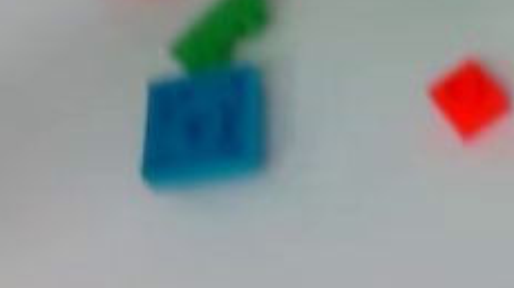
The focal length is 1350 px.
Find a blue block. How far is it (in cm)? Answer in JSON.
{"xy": [206, 114], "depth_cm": 38.0}
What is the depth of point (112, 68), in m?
0.417
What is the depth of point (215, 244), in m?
0.368
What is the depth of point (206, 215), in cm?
37.4
